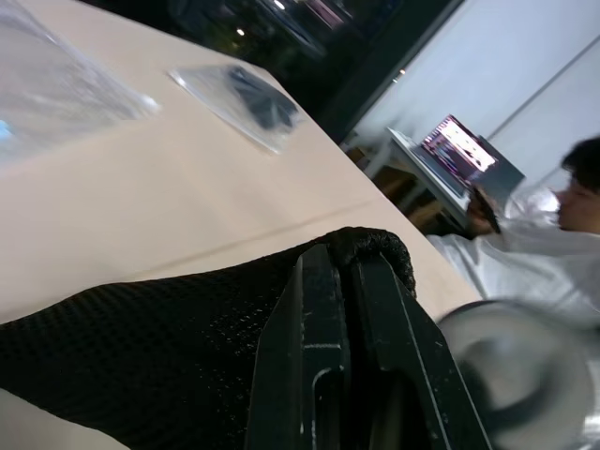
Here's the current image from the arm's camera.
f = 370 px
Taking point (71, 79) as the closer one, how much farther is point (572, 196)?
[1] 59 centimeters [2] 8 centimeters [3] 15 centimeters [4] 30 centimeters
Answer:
[1]
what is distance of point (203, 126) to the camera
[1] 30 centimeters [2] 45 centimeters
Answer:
[2]
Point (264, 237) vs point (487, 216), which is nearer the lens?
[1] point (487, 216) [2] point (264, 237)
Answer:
[2]
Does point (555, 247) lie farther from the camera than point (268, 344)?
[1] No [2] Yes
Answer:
[2]
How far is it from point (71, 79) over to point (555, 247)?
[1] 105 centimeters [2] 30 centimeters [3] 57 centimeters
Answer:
[1]
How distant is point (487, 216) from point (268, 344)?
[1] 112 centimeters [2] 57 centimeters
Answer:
[1]
